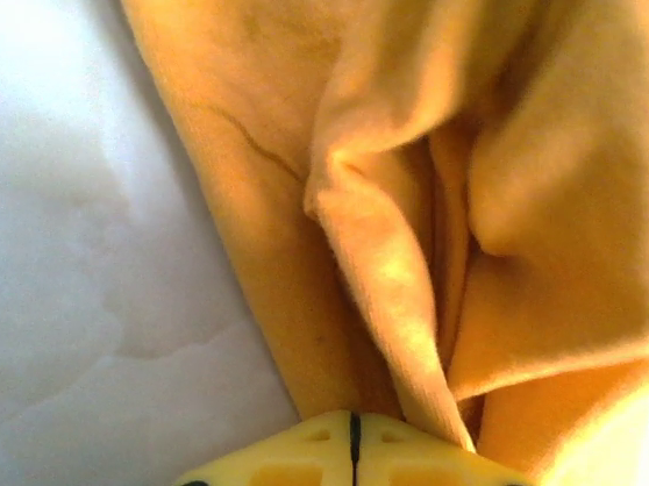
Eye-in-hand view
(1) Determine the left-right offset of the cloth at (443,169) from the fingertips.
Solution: Right 1.8 centimetres.
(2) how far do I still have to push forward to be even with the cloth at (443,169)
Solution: Approx. 2.5 centimetres.
